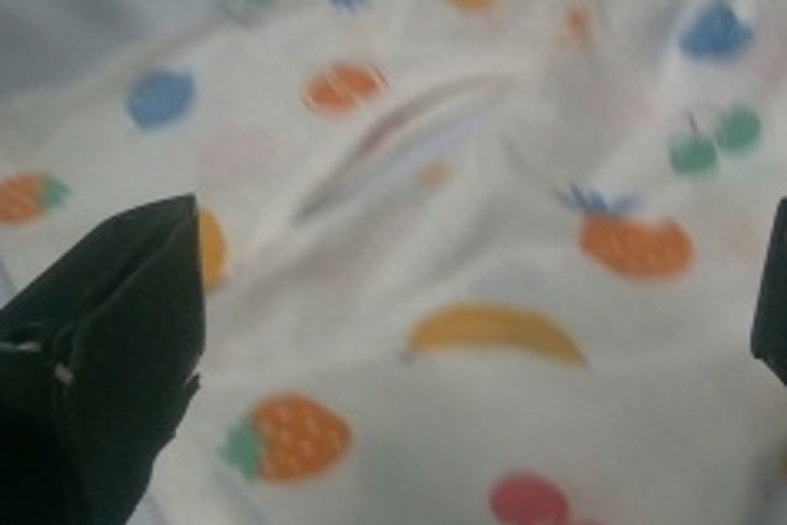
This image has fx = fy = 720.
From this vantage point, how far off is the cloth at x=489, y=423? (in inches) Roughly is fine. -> 7 inches.
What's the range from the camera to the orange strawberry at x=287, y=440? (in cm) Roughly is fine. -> 18 centimetres.
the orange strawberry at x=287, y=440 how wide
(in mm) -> 24 millimetres.
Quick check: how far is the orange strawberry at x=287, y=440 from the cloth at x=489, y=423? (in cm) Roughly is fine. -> 5 centimetres.
